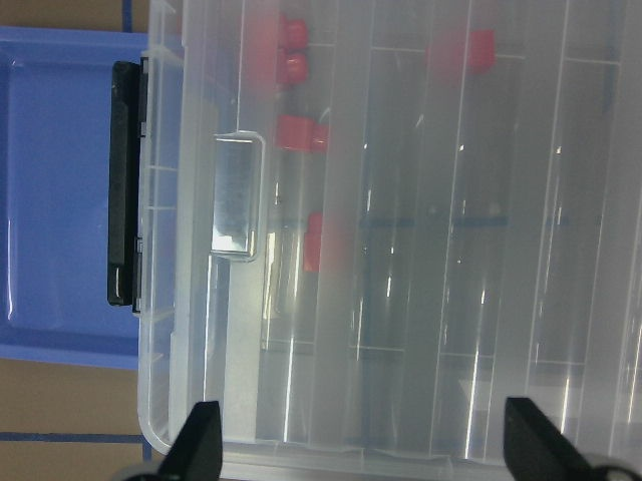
Looking through the camera, point (84, 241) is about 48.4 cm away.
The distance from the camera to point (32, 356) is 48.4 cm.
The actual distance between point (32, 356) and point (95, 434) is close to 10.9 cm.
In this image, the depth of point (130, 451) is roughly 50.9 cm.
